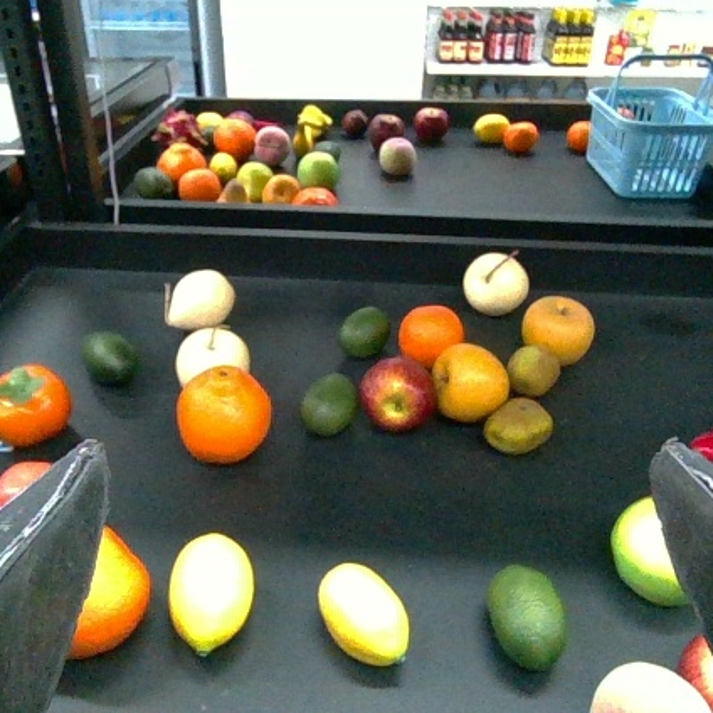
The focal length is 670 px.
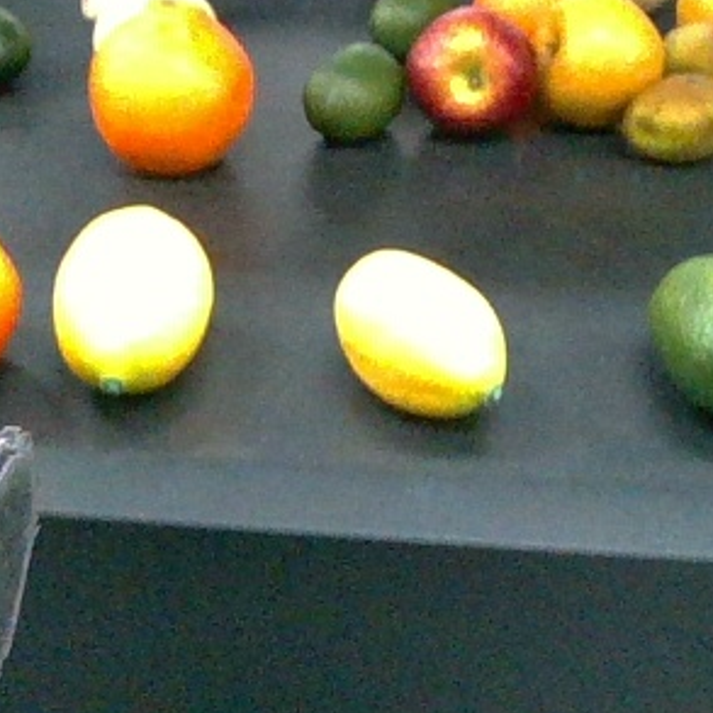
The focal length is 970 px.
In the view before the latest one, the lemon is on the left.
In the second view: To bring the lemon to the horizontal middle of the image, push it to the right.
